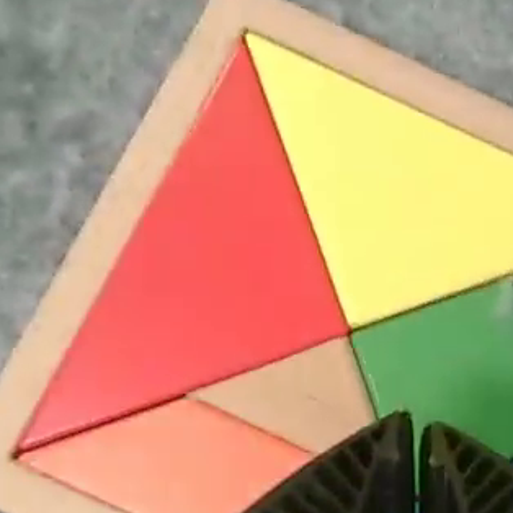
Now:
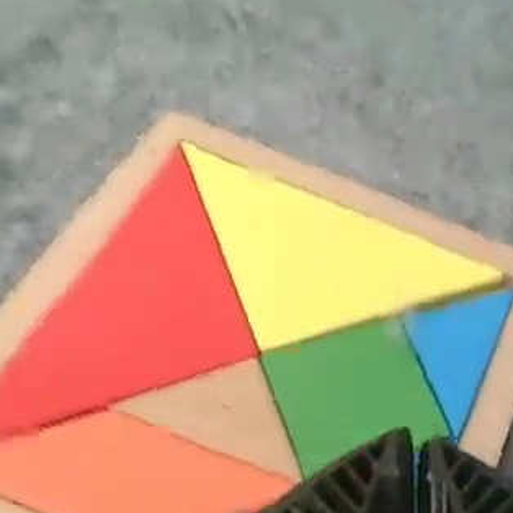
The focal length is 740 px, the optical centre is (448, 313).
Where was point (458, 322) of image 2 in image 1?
out of view
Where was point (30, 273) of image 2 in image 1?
[88, 218]
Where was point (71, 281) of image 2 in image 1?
[134, 230]
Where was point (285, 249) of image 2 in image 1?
[377, 186]
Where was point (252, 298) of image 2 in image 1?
[340, 253]
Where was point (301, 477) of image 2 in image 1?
hidden
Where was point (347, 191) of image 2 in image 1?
[454, 102]
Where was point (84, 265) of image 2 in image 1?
[147, 208]
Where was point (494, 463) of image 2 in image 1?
out of view
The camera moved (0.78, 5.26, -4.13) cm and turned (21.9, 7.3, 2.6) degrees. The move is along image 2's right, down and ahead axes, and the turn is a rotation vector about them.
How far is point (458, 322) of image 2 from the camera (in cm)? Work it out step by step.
Match in image 1: out of view, so can't triangulate
Depth ~ 19.8 cm
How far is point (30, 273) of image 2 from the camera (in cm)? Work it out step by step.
Match in image 1: (88, 218)
Lens distortion: small
Corrected for the turn = (88, 218) rotated by (-21.9, -7.3, -2.6) degrees = (-49, 531)
Shift in y = 531 - 273 = 258 px
Pixels from centre = 531 - 313 = 218 px
Depth = (focal length * move down - pixels from centre * move ahead) / shift = (740 * 5.26 - 218 * (-4.13)) / 258 = (3892.4 - (-900.34)) / 258 = 4792.74 / 258 = 18.6 cm
